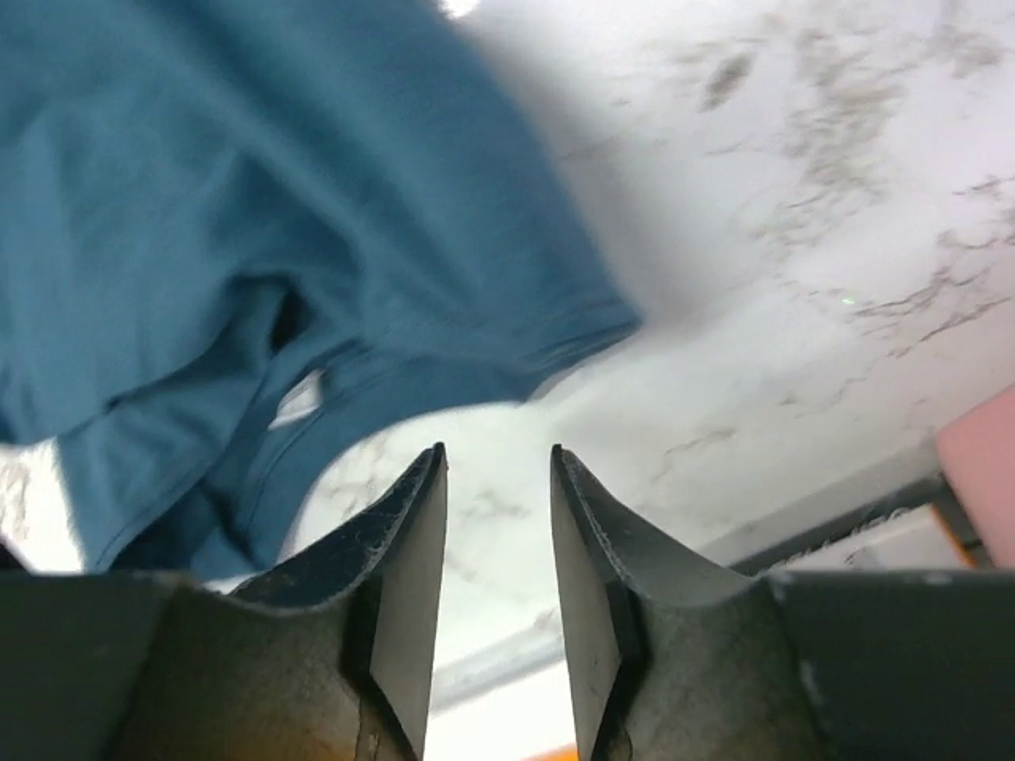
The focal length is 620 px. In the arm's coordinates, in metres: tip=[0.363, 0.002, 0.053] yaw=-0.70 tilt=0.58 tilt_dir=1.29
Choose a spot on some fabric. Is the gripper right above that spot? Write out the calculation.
Fabric: pixel (259, 194)
Going straight down, the gripper lands at: (536, 401)
Error right in the picture ≈ -0.080 m
Error up in the picture ≈ 0.061 m
Picture right, in the arm's axes = (cos(yaw), sin(yaw)) = (cos(-0.70), sin(-0.70)) = (0.765, -0.644)
Picture up, in the arm's axes = (-sin(yaw), cos(yaw)) = (0.644, 0.765)
Move = error right × picture right + error up × picture up = -0.080 × (0.765, -0.644) + 0.061 × (0.644, 0.765) = (-0.022, 0.098) m
Goal = tip + move = (0.363, 0.002) + (-0.022, 0.098) = (0.341, 0.100) m
Length of the move = √((-0.022)² + 0.098²) = 0.100 m
Lined up (within 0.02 m)? 0.100 ≥ 0.02, so no
